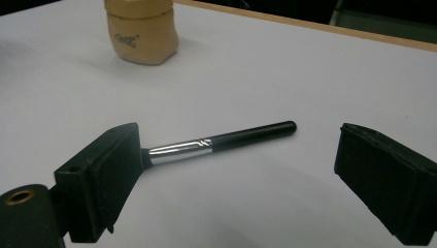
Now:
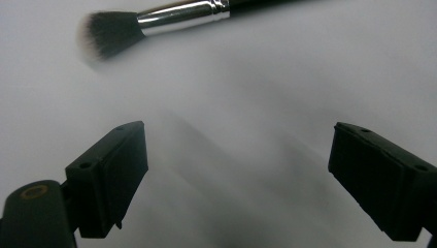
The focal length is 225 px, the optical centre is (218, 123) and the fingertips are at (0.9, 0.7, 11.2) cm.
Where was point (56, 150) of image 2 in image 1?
out of view
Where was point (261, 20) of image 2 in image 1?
[234, 154]
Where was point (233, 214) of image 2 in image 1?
out of view
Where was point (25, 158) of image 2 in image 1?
out of view
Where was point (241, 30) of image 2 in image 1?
[221, 161]
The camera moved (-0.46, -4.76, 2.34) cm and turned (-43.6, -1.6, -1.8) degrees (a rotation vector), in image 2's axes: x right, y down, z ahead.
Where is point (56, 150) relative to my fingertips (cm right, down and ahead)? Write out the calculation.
In image 1: out of view, so can't triangulate
Depth by eye ≈ 12.3 cm
Right of the camera = (x - centre x) · depth / focal length = (56 - 218) · 12.3 / 225 = -8.9 cm
Down from the camera = (y - centre y) · depth / focal length = (150 - 123) · 12.3 / 225 = 1.5 cm
Offset = (right, down, depth) - fingertips = (-8.9, 1.5, 12.3) - (0.9, 0.7, 11.2) = (-9.8, 0.8, 1.1) cm
Between the fingers? no
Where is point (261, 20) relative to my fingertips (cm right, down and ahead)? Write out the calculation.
In image 1: (234, 154)
Lens distortion: small
Corrected for the turn = (234, 154) rotated by (43.6, 1.6, 1.8) degrees = (247, -38)
Shift in y = -38 - 20 = -58 px
Pixels from centre = -38 - 123 = -161 px
Depth = (focal length · move down - pixels from centre · move ahead) / shift = (225 · (-4.76) - (-161) · 2.34) / (-58) = (-1071 - (-376.74)) / (-58) = -694.26 / (-58) = 12.0 cm
Right of the camera = (x - centre x) · depth / focal length = (261 - 218) · 12.0 / 225 = 2.3 cm
Down from the camera = (y - centre y) · depth / focal length = (20 - 123) · 12.0 / 225 = -5.5 cm
Offset = (right, down, depth) - fingertips = (2.3, -5.5, 12.0) - (0.9, 0.7, 11.2) = (1.4, -6.2, 0.8) cm
Between the fingers? no
